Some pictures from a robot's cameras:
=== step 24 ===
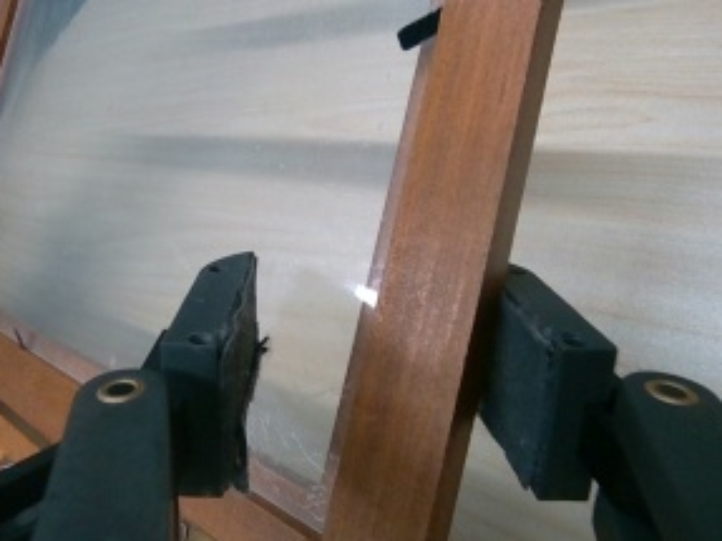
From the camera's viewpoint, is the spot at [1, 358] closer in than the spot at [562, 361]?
no
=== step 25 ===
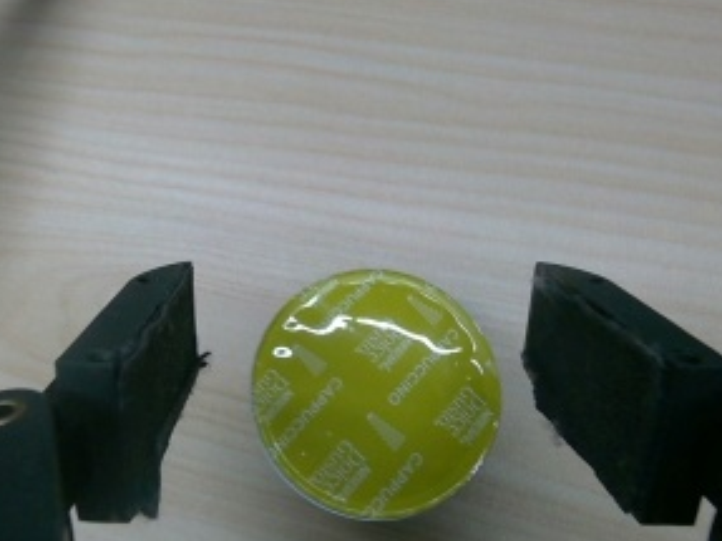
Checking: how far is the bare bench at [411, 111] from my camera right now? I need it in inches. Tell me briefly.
About 7.5 in from the camera.
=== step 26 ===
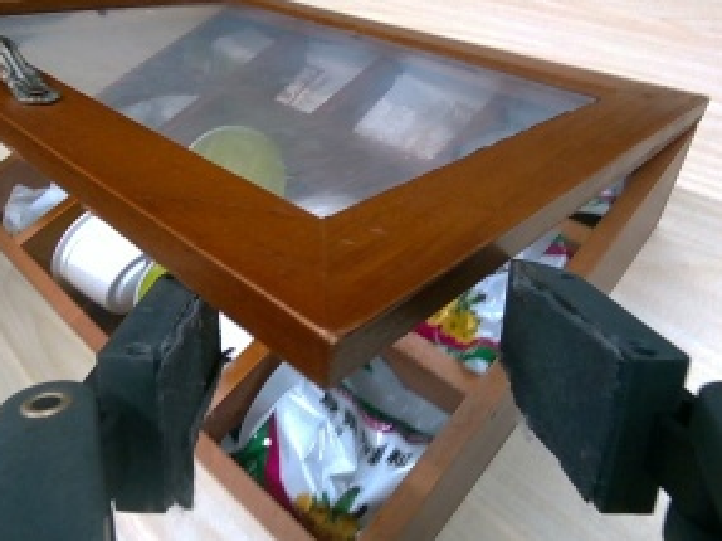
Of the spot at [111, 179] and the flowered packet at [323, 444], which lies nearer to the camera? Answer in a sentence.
The closer one is the spot at [111, 179].
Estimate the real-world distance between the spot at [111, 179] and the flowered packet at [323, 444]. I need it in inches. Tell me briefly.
Just about 4.1 in.
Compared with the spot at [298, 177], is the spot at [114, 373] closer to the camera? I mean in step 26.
yes
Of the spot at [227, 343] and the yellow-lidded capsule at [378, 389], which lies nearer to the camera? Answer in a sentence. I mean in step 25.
Pretty sure it's the yellow-lidded capsule at [378, 389].
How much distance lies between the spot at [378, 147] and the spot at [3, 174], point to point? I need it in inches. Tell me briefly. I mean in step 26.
Around 8.8 in.
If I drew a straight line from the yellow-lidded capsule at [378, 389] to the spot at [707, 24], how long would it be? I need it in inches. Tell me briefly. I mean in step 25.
Just about 7.5 in.
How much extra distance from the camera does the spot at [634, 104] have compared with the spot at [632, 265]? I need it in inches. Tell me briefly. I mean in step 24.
Looks like 0.9 in.
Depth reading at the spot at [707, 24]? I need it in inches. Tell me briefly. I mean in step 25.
Looks like 8.2 in.
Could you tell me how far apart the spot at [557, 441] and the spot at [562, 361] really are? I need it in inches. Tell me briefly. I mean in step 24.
Roughly 0.5 in in a straight line.
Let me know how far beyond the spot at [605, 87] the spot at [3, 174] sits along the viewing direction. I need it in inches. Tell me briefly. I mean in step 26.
Something like 2.0 in.
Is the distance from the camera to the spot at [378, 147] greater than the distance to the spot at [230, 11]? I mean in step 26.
no
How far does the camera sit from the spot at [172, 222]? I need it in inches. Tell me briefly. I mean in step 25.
Around 6.9 in.
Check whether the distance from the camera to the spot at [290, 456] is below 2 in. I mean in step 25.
no
